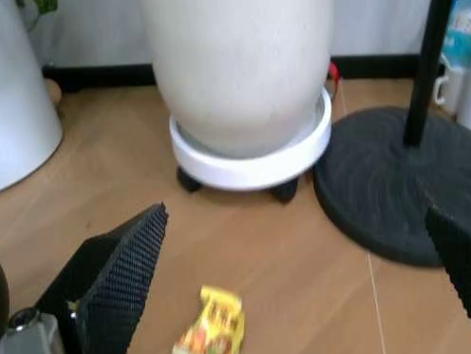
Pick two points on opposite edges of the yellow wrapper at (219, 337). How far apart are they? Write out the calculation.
Actual span ≈ 8.8 cm
Endpoints: (191, 324), (240, 348)
Span in pixels = √((240 - 191)² + (348 - 324)²) = 55 px
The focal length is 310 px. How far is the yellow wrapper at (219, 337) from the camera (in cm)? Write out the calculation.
Distance = focal length × actual span / span in pixels = 310 × 8.8 / 55 = 49.6 cm
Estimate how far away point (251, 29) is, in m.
0.498
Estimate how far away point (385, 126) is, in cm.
75.3
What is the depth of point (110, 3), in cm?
102.1
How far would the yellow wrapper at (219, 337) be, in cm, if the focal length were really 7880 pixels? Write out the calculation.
Distance = focal length × actual span / span in pixels = 7880 × 8.8 / 55 = 1260.8 cm
